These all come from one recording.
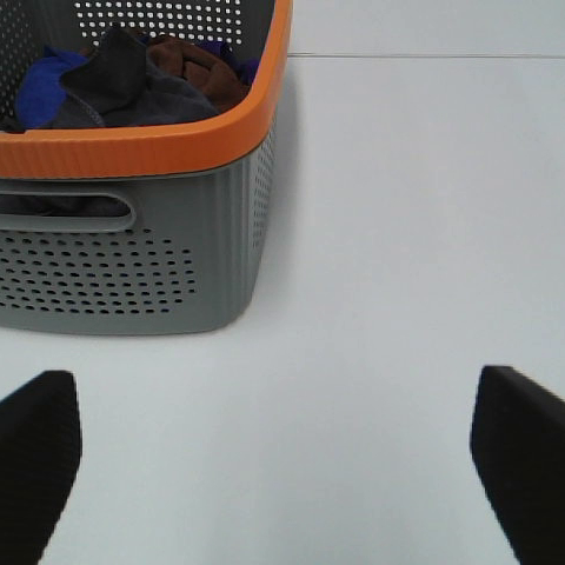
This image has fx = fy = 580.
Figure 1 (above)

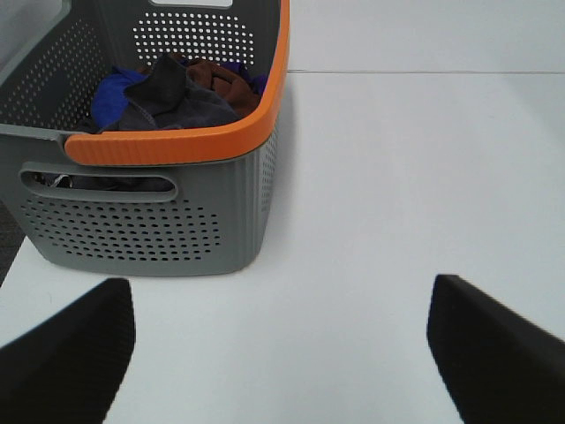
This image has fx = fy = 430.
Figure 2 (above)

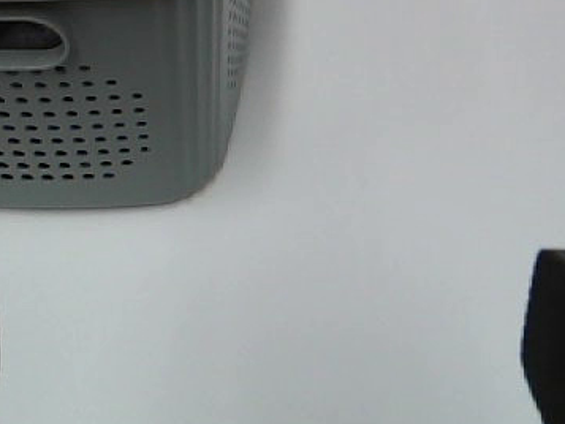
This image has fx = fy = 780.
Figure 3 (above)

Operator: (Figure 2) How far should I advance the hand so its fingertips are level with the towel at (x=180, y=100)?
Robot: 0.413 m
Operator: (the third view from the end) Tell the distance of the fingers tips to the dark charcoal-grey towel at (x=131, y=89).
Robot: 0.405 m
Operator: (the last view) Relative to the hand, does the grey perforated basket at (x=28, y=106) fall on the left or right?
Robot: left
